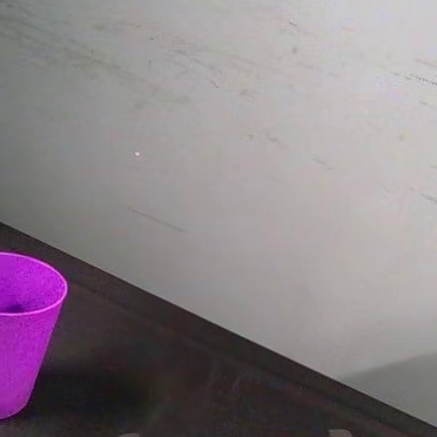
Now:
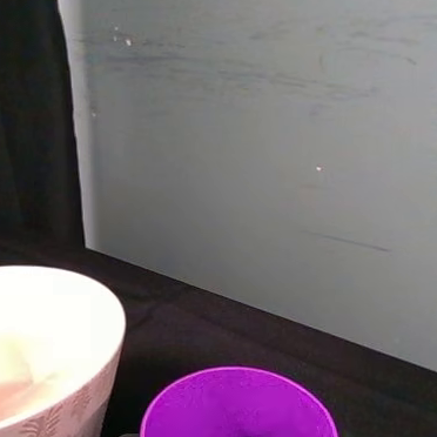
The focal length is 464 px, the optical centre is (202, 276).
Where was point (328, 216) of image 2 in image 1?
[139, 195]
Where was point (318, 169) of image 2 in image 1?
[137, 154]
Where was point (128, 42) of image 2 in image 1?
out of view
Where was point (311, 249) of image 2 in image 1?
[123, 221]
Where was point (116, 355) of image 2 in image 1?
out of view
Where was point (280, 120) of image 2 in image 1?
[110, 104]
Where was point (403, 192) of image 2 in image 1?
[198, 185]
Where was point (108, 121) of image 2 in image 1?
out of view
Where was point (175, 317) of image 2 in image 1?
out of view
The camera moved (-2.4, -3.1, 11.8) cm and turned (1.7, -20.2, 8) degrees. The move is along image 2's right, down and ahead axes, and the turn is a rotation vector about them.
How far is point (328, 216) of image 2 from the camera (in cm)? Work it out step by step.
Match in image 1: (139, 195)
Lens distortion: small
Corrected for the turn = (139, 195) rotated by (-1.7, 20.2, -8) degrees = (294, 206)
Parallax in x = 294 - 328 = -34 px
Pixels from centre = 294 - 202 = 92 px
Depth = (focal length * move right - pixels from centre * move ahead) / parallax = (464 * (-2.4) - 92 * 11.8) / (-34) = (-1113.6 - 1085.6) / (-34) = -2199.2 / (-34) = 64.7 cm
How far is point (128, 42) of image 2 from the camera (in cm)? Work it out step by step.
Match in image 1: out of view, so can't triangulate
Estimated depth: about 71.4 cm
